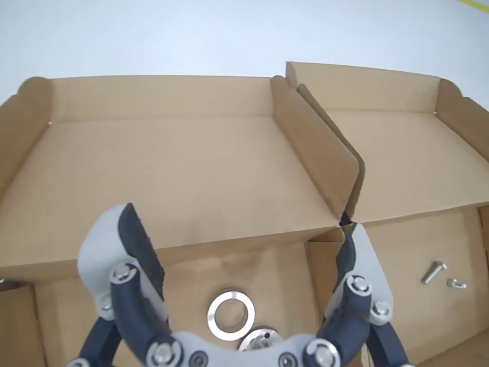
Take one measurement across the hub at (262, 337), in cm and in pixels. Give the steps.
Physical span: about 4.5 cm
Endpoints: (241, 341), (280, 335)
Span in pixels = sqrt((280 - 241)^2 + (341 - 335)^2) = 39 px
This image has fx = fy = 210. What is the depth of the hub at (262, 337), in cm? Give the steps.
Distance from the camera = focal length * physical span / span in pixels = 210 * 4.5 / 39 = 24.2 cm
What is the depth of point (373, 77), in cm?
32.3
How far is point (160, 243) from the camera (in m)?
0.17
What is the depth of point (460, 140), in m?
0.33
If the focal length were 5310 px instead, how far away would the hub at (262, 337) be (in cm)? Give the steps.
Distance from the camera = focal length * physical span / span in pixels = 5310 * 4.5 / 39 = 612.7 cm
